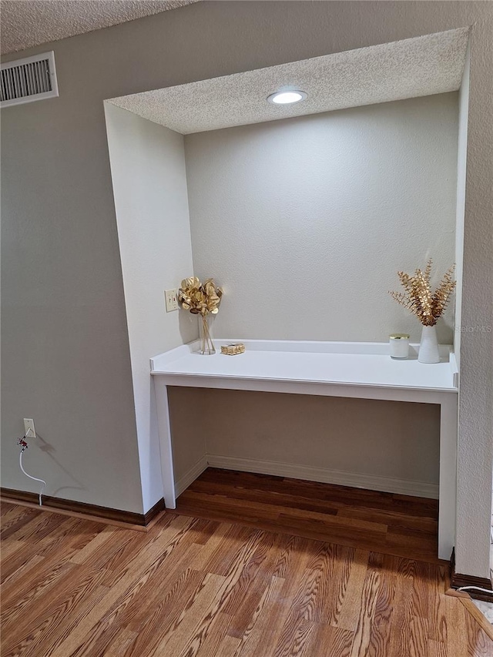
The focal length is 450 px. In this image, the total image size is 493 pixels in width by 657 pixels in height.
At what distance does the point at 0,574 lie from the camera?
1.96 metres

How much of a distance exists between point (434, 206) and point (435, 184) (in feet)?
0.34

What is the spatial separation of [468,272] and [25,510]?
249 cm

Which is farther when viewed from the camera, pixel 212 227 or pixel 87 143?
pixel 212 227

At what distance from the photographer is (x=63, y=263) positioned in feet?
7.11

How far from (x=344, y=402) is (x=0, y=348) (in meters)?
1.88

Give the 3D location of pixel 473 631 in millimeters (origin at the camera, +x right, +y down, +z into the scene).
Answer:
(779, 1042, 1535)

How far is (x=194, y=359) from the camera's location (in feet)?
8.01

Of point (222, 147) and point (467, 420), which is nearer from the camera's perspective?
point (467, 420)

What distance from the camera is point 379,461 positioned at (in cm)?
243

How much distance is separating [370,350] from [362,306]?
0.24 metres

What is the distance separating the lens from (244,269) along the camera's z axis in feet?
8.32

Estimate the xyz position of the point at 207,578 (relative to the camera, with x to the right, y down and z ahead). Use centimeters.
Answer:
(-16, 104, 186)

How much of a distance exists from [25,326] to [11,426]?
1.95 ft

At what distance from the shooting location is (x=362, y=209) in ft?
7.40

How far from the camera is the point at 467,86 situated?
1517mm

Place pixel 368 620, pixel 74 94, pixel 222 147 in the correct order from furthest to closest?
1. pixel 222 147
2. pixel 74 94
3. pixel 368 620

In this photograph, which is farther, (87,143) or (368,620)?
(87,143)

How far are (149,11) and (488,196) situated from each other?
147cm

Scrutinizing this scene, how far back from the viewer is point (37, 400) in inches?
93.7

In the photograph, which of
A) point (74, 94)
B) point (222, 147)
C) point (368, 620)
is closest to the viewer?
point (368, 620)

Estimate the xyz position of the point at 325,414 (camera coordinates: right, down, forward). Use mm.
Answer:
(440, 481, 2490)

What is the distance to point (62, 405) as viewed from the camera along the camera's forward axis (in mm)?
2322
